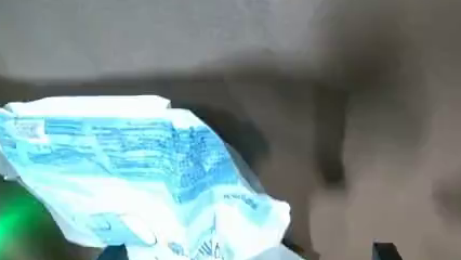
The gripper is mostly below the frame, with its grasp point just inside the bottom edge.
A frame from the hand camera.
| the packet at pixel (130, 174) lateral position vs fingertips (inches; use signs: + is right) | -2 |
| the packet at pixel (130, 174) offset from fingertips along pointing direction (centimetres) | 4 |
